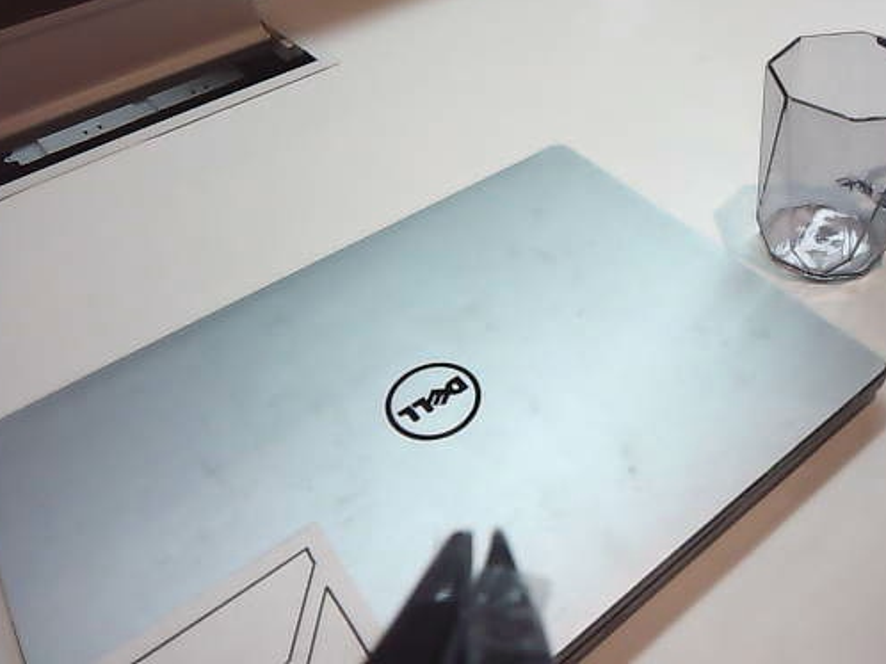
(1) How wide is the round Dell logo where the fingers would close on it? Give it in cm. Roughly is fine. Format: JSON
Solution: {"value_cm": 4}
